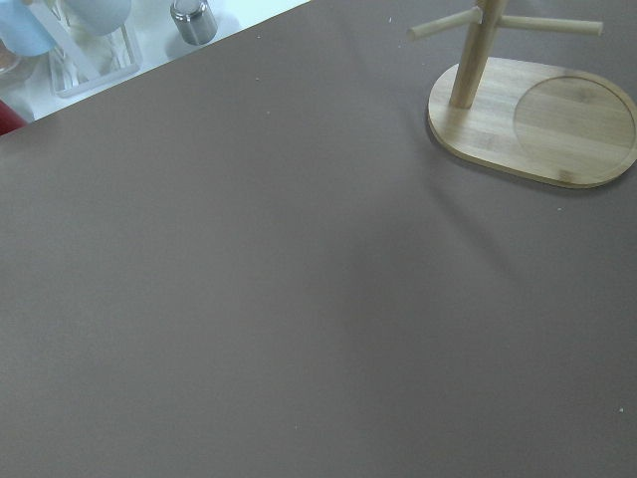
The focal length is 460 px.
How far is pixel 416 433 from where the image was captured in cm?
40.6

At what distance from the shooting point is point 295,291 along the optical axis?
460mm

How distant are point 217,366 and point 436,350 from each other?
20.7 centimetres

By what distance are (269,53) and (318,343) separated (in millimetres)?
352

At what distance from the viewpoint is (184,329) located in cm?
45.9

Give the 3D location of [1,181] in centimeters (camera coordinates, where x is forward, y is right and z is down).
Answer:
(54.0, -37.2, -7.0)

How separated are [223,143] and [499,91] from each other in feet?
1.02

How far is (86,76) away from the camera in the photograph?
0.69m

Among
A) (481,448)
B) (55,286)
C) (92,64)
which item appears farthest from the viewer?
(92,64)

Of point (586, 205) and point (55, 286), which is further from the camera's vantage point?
point (55, 286)

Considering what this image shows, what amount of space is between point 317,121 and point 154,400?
33.5cm

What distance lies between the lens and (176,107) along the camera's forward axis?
550 mm

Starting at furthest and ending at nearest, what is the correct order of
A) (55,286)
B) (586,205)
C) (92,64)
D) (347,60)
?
(92,64) > (347,60) > (55,286) > (586,205)

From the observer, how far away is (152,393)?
44.1 cm

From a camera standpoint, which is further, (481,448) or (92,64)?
(92,64)

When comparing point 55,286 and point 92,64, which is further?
point 92,64

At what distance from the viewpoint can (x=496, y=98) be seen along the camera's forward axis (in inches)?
19.69

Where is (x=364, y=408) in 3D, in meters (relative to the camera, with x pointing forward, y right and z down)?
(0.417, 0.041, 0.150)

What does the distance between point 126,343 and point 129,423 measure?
0.250 ft

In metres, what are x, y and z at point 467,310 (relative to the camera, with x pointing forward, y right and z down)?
(0.437, 0.140, 0.064)

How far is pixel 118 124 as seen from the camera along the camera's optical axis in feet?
1.80

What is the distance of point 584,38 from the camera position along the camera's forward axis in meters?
0.52

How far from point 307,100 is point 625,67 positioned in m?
0.35
